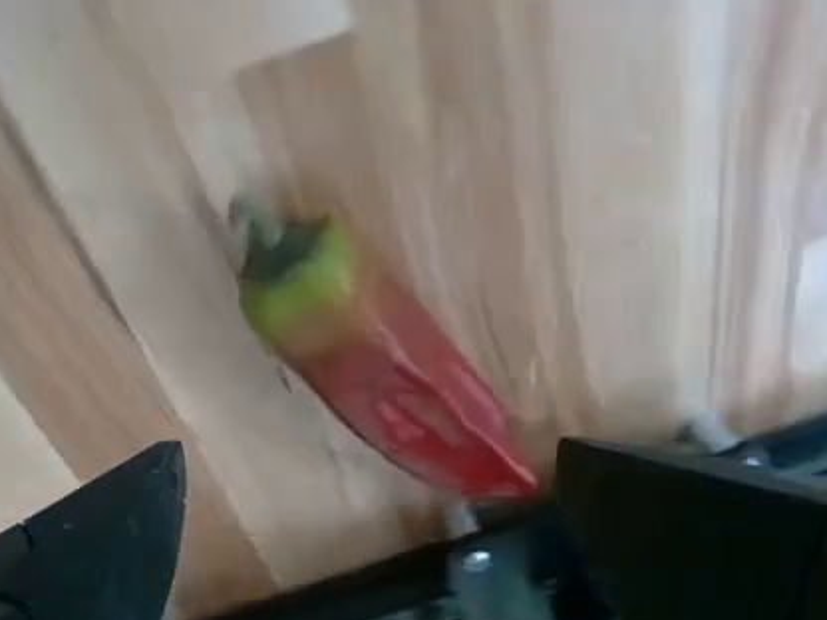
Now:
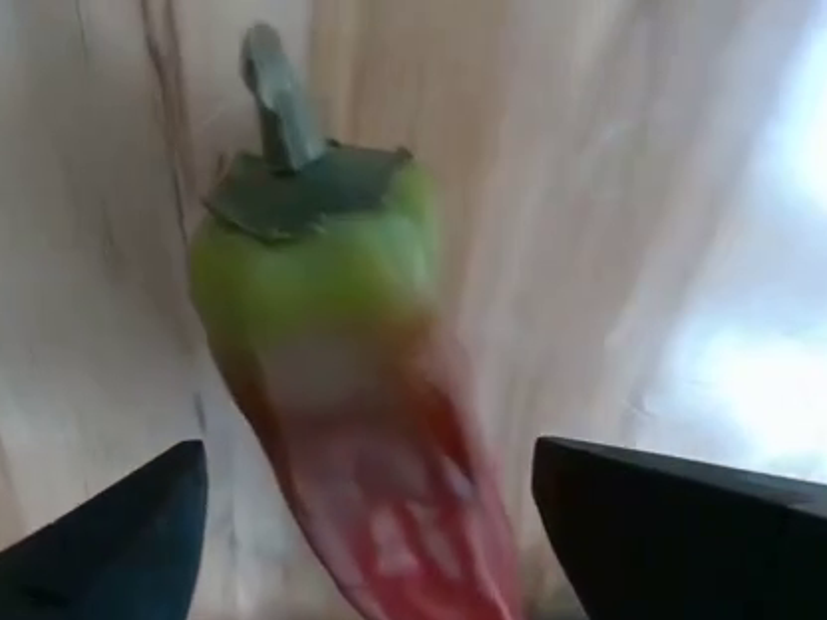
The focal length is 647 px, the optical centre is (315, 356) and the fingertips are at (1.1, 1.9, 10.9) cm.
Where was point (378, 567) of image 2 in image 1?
[401, 437]
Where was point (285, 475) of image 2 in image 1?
[330, 404]
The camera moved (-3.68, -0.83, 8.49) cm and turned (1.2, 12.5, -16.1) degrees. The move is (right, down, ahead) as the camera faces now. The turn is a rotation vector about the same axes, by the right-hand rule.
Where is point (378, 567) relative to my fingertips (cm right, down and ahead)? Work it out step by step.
In image 1: (401, 437)
Lens distortion: small
Without the rotation = (401, 437) rotated by (-1.2, -12.5, 16.1) degrees = (233, 452)
Shift in x = 233 − 378 = -145 px
Pixels from centre = 233 − 315 = -82 px
Depth = (focal length × move right − pixels from centre × move ahead) ÷ shift = (647 × (-3.68) − (-82) × 8.49) ÷ (-145) = (-2380.96 − (-696.18)) ÷ (-145) = -1684.78 ÷ (-145) = 11.6 cm
Right of the camera = (x − centre x) × depth ÷ focal length = (378 − 315) × 11.6 ÷ 647 = 1.1 cm
Down from the camera = (y − centre y) × depth ÷ focal length = (567 − 356) × 11.6 ÷ 647 = 3.8 cm
Offset = (right, down, depth) − fingertips = (1.1, 3.8, 11.6) − (1.1, 1.9, 10.9) = (0.0, 1.9, 0.7) cm
If I closed now, would that point be between the fingertips? no
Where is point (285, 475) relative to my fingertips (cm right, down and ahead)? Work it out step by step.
In image 1: (330, 404)
Lens distortion: small
Without the rotation = (330, 404) rotated by (-1.2, -12.5, 16.1) degrees = (173, 401)
Shift in x = 173 − 285 = -112 px
Pixels from centre = 173 − 315 = -142 px
Depth = (focal length × move right − pixels from centre × move ahead) ÷ shift = (647 × (-3.68) − (-142) × 8.49) ÷ (-112) = (-2380.96 − (-1205.58)) ÷ (-112) = -1175.38 ÷ (-112) = 10.5 cm
Right of the camera = (x − centre x) × depth ÷ focal length = (285 − 315) × 10.5 ÷ 647 = -0.5 cm
Down from the camera = (y − centre y) × depth ÷ focal length = (475 − 356) × 10.5 ÷ 647 = 1.9 cm
Offset = (right, down, depth) − fingertips = (-0.5, 1.9, 10.5) − (1.1, 1.9, 10.9) = (-1.6, 0.0, -0.4) cm
If I closed now, would that point be between the fingertips? yes
